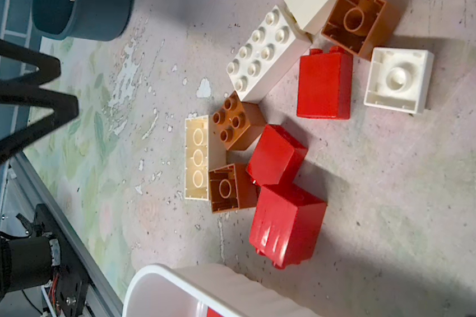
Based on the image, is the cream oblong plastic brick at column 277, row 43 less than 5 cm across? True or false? True.
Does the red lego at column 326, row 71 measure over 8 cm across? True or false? False.
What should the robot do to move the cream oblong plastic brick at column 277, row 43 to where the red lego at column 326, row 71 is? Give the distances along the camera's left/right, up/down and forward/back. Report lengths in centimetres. 3.0 cm to the right; 2.2 cm down; 2.8 cm back.
